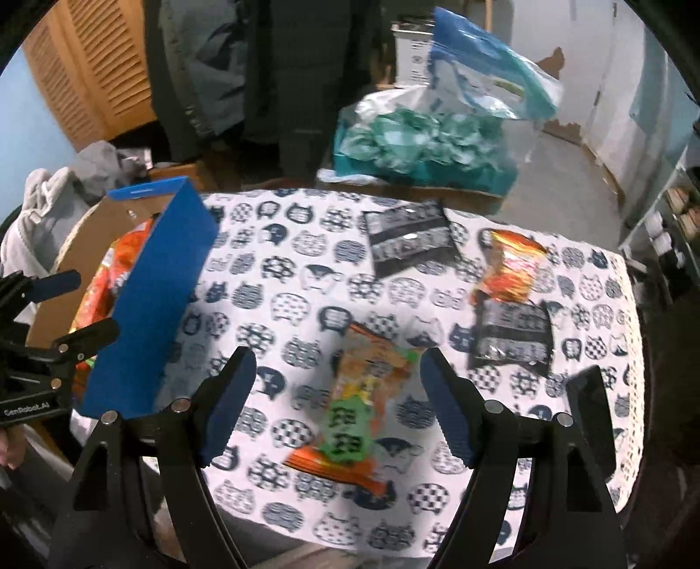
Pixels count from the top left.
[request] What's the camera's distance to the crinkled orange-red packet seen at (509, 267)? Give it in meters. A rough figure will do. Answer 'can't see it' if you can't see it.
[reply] ~0.25 m
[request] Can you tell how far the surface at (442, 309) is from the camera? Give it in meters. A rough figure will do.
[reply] ~0.29 m
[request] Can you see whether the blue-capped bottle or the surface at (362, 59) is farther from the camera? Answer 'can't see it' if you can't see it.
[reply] can't see it
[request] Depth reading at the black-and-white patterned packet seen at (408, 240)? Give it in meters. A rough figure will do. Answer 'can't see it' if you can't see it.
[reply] ~0.29 m
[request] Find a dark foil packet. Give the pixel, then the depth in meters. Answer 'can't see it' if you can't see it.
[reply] (511, 337), 0.23 m
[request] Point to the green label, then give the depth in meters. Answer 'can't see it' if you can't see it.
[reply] (353, 407), 0.20 m
